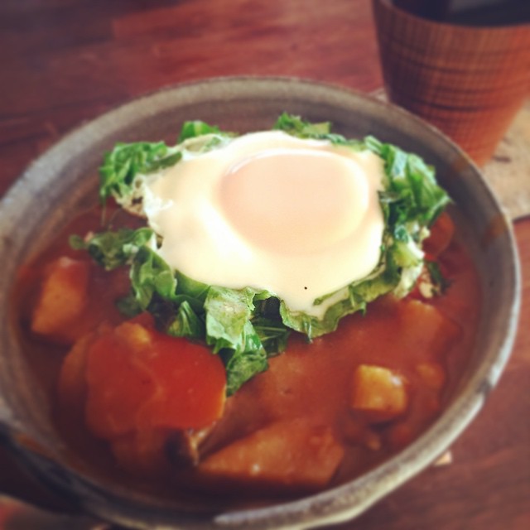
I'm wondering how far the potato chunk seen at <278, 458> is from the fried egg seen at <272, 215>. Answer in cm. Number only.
7.4
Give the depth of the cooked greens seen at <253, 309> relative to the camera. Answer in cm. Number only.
27.1
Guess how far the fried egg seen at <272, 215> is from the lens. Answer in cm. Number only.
28.2
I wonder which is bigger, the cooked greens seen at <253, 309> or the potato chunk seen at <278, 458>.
cooked greens
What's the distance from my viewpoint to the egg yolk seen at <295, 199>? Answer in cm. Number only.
28.4
